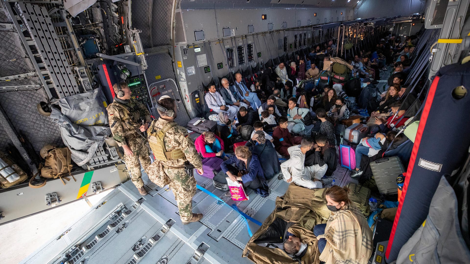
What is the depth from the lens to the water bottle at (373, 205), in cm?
352.0
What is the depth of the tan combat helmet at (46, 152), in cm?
399.2
